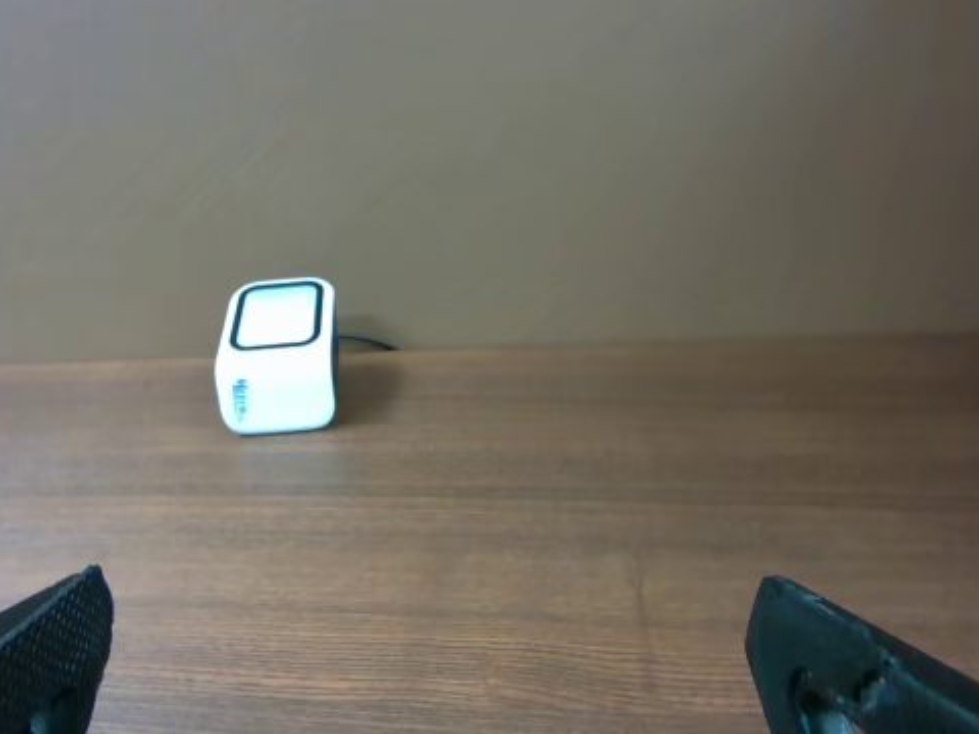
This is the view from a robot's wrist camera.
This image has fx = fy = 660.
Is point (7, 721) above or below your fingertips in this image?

Below.

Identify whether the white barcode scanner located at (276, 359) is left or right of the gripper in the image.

Left.

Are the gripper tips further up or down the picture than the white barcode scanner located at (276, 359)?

Down.

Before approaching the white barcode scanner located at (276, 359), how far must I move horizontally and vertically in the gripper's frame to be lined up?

Left 120 mm; down 134 mm.

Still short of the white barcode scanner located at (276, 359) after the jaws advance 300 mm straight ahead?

Yes.

